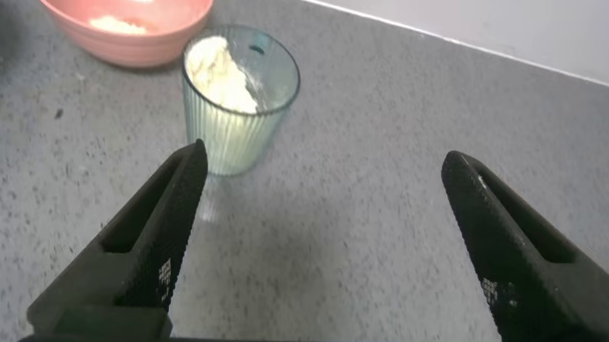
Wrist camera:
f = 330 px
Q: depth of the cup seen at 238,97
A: I'd estimate 26.4cm.
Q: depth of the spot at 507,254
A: I'd say 8.1cm.
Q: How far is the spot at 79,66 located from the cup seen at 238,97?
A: It's about 17.1cm.
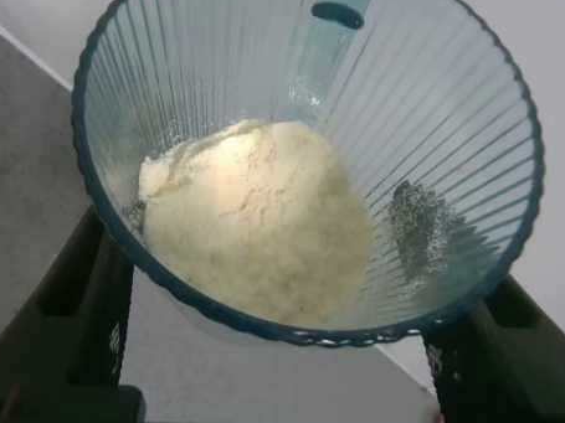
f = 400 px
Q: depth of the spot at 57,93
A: I'd estimate 26.7cm.
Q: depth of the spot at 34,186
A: I'd say 24.3cm.
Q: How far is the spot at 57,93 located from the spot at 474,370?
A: It's about 29.2cm.
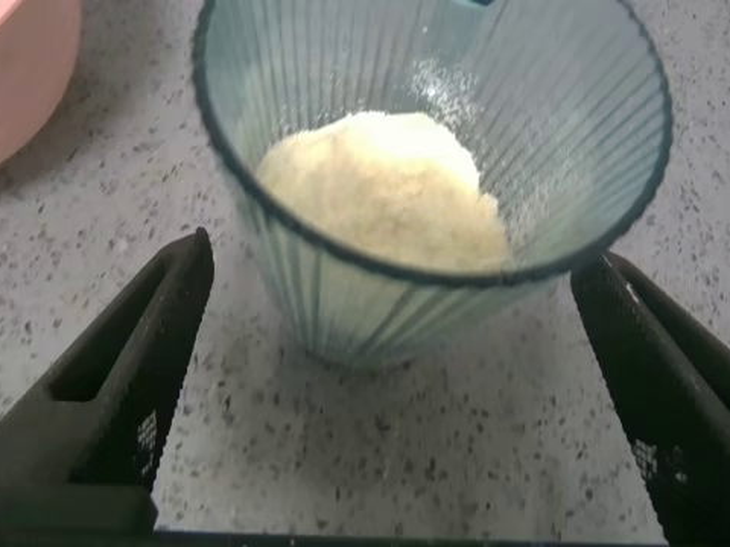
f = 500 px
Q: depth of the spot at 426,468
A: I'd estimate 16.3cm.
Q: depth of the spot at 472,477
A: I'd say 16.4cm.
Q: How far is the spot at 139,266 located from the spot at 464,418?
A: It's about 12.7cm.
